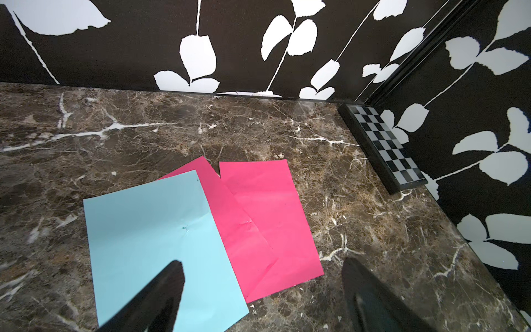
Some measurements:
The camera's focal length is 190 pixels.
From the viewpoint of this photo, the pink papers at (259, 218) is 321 millimetres away.
Laterally, the pink papers at (259, 218) lies away from the gripper tips by 3 millimetres left.
